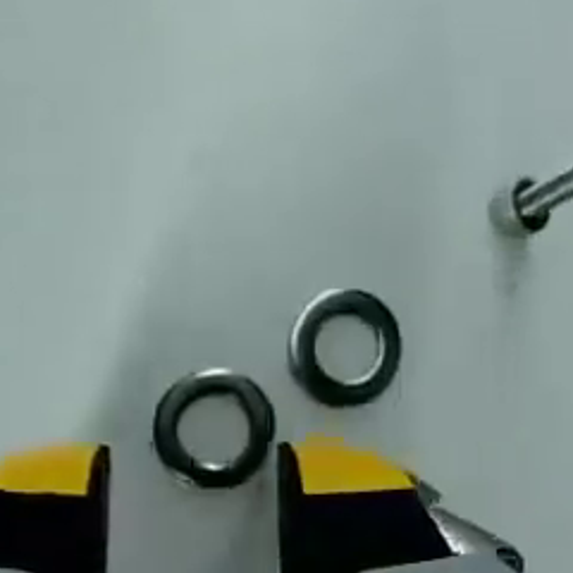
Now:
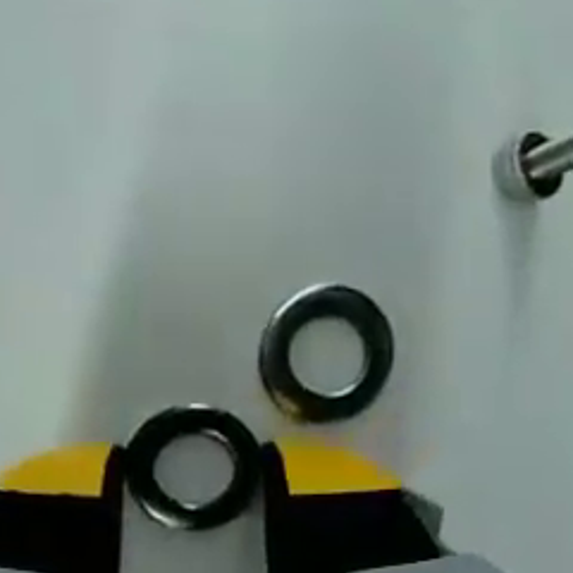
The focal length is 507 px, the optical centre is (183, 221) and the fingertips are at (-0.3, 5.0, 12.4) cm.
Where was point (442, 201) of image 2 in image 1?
[445, 230]
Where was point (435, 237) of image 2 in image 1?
[438, 259]
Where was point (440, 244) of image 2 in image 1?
[442, 266]
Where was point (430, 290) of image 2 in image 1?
[431, 306]
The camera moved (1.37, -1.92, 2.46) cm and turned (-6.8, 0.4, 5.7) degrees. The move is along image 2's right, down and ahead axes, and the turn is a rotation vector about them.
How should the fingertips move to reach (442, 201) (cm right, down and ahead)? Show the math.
Match in image 1: (445, 230)
Lens distortion: large, but it mostly cancels out here
With the camera's turn undone = (445, 230) rotated by (6.8, -0.4, -5.7) degrees = (439, 144)
Parallax in y = 144 - 201 = -57 px
Pixels from centre = 144 - 221 = -77 px
Depth = (focal length × move down - pixels from centre × move ahead) / parallax = (507 × (-1.92) - (-77) × 2.46) / (-57) = (-973.44 - (-189.42)) / (-57) = -784.02 / (-57) = 13.8 cm
Right of the camera ≈ 7.8 cm
Down from the camera ≈ -0.6 cm
From the fingertips = (right, down, depth) - fingertips = (7.8, -0.6, 13.8) - (-0.3, 5.0, 12.4) = (8.1, -5.6, 1.4) cm
If I closed now, would that point be between the fingertips? no
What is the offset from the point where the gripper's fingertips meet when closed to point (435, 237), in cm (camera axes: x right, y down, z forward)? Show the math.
Match in image 1: (438, 259)
Lens distortion: large, but it mostly cancels out here
With the camera's turn undone = (438, 259) rotated by (6.8, -0.4, -5.7) degrees = (433, 174)
Parallax in y = 174 - 237 = -63 px
Pixels from centre = 174 - 221 = -47 px
Depth = (focal length × move down - pixels from centre × move ahead) / parallax = (507 × (-1.92) - (-47) × 2.46) / (-63) = (-973.44 - (-115.62)) / (-63) = -857.82 / (-63) = 13.6 cm
Right of the camera ≈ 7.4 cm
Down from the camera ≈ 0.5 cm
From the fingertips = (right, down, depth) - fingertips = (7.4, 0.5, 13.6) - (-0.3, 5.0, 12.4) = (7.7, -4.5, 1.2) cm
If I closed now, would that point be between the fingertips? no
